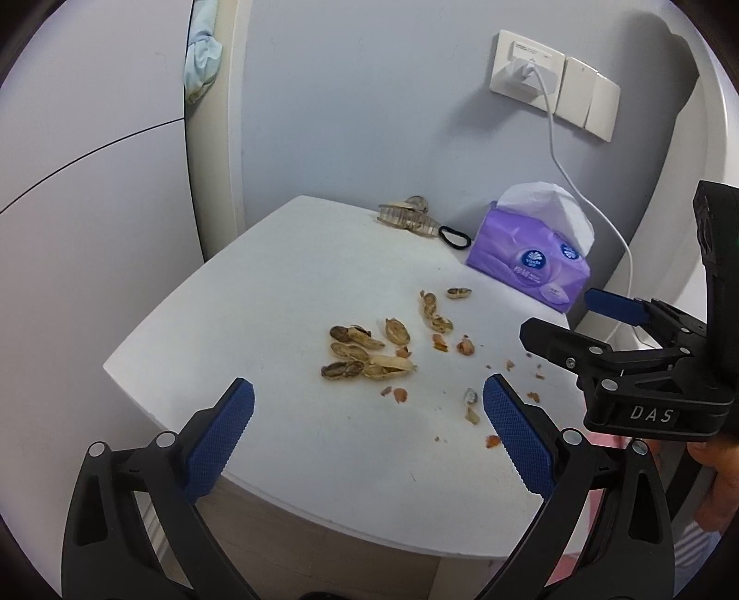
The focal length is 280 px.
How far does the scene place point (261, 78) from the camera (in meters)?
0.283

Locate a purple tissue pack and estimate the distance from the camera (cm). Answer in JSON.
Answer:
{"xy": [531, 263], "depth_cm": 25.5}

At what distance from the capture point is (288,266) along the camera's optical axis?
25.8cm

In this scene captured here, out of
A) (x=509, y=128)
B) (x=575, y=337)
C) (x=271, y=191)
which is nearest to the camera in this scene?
(x=575, y=337)

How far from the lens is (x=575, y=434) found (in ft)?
0.203

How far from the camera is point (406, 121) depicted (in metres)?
0.294

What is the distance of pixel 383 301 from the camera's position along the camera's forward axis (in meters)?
0.240

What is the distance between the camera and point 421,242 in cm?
32.5

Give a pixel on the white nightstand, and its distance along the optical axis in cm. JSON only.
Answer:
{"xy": [296, 286], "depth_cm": 23.9}

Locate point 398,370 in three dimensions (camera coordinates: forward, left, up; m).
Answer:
(0.188, -0.022, -0.048)

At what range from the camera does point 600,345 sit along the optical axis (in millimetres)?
92

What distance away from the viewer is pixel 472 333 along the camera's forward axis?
22.6 cm

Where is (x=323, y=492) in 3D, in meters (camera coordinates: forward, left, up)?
(0.124, 0.023, -0.101)

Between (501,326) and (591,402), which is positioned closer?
(591,402)

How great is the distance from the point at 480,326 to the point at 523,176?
0.691 feet

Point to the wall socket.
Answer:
(501, 55)

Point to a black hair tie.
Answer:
(455,238)

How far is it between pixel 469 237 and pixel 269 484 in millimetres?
362

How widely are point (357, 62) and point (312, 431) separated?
0.381m

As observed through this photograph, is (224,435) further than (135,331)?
No

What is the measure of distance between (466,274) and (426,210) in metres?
0.113
